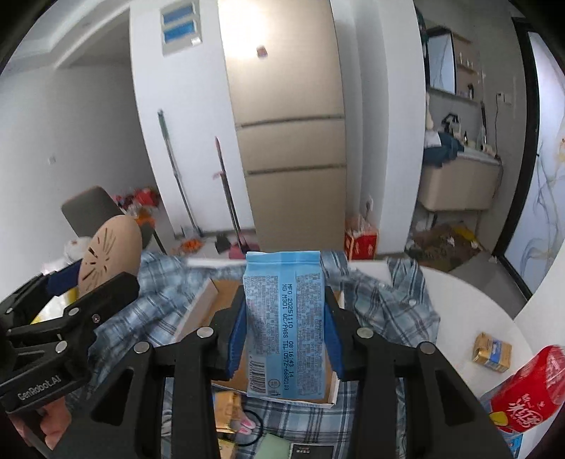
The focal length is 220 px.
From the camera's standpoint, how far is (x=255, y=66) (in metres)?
0.752

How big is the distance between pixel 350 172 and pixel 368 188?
0.679 ft

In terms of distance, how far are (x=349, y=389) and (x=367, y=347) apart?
0.245m

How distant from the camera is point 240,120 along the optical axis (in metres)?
0.912

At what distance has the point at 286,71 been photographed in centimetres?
76.6

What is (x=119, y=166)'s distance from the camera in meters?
2.330

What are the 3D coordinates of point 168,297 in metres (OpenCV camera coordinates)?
(-0.232, 0.126, 0.392)

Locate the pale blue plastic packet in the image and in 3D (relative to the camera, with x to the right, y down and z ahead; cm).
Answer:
(284, 318), at (0.1, 4.1, 10.3)

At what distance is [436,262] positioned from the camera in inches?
52.75

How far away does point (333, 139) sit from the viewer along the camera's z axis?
0.946m

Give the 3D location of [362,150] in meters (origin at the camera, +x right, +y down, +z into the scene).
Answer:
(0.596, -0.630, 1.441)

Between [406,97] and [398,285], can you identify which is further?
[406,97]

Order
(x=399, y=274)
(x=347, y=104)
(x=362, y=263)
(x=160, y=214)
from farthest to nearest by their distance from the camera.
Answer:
(x=160, y=214), (x=347, y=104), (x=362, y=263), (x=399, y=274)

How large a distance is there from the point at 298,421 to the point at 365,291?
0.768 feet

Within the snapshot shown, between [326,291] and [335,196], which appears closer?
[326,291]

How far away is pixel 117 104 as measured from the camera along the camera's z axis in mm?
2021

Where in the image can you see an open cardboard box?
(226,304)

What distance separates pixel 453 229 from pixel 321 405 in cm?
216.2

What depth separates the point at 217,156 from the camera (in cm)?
150.7
